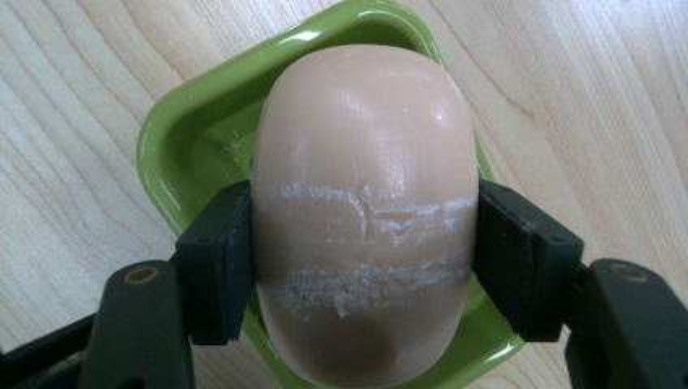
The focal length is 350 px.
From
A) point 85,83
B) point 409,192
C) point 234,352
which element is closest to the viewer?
point 409,192

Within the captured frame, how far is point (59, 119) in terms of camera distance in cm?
12.0

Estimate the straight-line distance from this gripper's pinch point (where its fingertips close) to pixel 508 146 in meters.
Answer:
0.083

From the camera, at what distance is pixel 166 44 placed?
0.122 meters

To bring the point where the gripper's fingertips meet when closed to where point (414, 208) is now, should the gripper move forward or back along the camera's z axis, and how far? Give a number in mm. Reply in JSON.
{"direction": "back", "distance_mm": 40}

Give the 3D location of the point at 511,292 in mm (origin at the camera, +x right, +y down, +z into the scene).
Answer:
(37, 22, 77)

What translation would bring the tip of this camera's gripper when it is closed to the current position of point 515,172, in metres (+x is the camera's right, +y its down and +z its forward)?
(0.069, -0.016, 0.046)

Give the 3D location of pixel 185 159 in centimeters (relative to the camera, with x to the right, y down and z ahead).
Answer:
(-5.0, -1.1, 11.2)

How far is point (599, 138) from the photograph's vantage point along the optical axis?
165mm

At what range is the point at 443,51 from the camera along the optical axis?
0.471 ft

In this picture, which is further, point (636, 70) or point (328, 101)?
point (636, 70)

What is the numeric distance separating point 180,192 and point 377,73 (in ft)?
0.212

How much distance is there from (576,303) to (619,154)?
0.139 m

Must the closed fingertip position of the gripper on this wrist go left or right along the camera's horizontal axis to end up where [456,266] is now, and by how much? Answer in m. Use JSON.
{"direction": "right", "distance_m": 0.017}

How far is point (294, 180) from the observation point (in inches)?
2.90

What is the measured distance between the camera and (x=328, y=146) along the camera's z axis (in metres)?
0.071

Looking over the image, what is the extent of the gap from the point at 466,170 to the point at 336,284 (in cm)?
3.8

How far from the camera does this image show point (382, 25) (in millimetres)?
102

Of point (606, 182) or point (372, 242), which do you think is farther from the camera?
point (606, 182)

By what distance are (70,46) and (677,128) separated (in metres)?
0.263

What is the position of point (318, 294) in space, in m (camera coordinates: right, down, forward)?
(-0.005, 0.022, 0.077)

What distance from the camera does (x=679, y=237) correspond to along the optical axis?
0.184 metres

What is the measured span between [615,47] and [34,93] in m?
0.233

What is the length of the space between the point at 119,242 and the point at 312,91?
101 mm

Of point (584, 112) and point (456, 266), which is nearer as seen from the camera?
point (456, 266)

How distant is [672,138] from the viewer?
174 millimetres

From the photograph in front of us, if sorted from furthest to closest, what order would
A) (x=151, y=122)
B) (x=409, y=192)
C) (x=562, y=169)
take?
(x=562, y=169) → (x=151, y=122) → (x=409, y=192)
